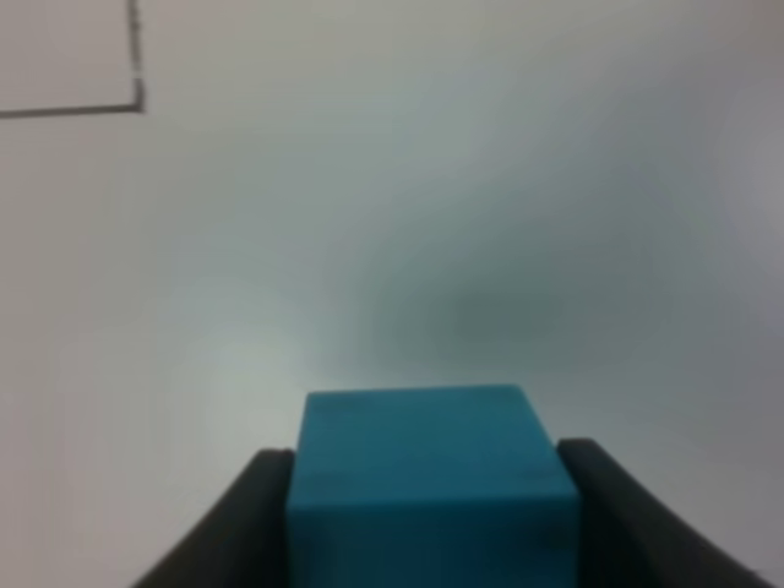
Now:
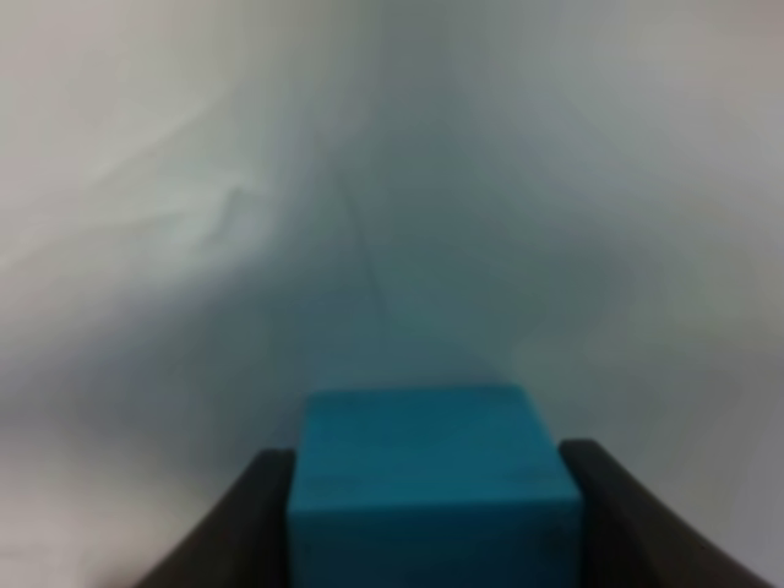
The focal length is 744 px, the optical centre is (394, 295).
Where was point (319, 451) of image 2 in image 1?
moved
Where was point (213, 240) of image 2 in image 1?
out of view
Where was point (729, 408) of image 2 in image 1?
out of view
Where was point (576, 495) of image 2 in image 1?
on the gripper
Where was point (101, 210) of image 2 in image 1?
out of view
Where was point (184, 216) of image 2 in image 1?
out of view
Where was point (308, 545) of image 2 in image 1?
moved
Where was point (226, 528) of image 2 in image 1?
on the gripper
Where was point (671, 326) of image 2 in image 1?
out of view
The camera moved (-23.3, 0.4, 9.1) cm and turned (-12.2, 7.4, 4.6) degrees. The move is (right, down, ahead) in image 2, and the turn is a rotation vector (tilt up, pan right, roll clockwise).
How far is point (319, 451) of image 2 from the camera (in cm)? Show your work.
In image 1: it moved, so can't triangulate
Estimated depth: about 11.6 cm
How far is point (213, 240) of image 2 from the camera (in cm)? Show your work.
In image 1: out of view, so can't triangulate
Estimated depth: about 12.4 cm
